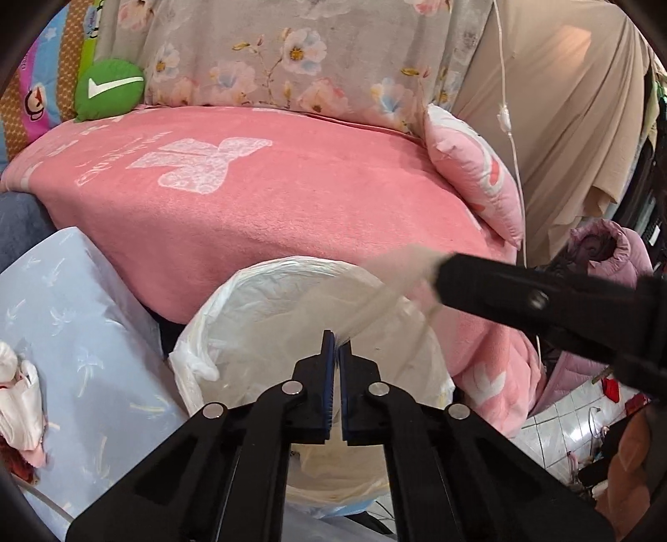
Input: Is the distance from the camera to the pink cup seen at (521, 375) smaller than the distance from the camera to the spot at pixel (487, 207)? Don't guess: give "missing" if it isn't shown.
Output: missing
Input: How far into the scene is the spot at pixel (296, 141), counting from the camera?
Output: 51.7 centimeters.
Input: The spot at pixel (507, 348) — depth?
Output: 33.6 centimeters.
Input: The spot at pixel (242, 282) vs the bin seen at (196, 363): is the first one nearer the camera? Don't guess: give "missing" if it isn't shown.
Output: No.
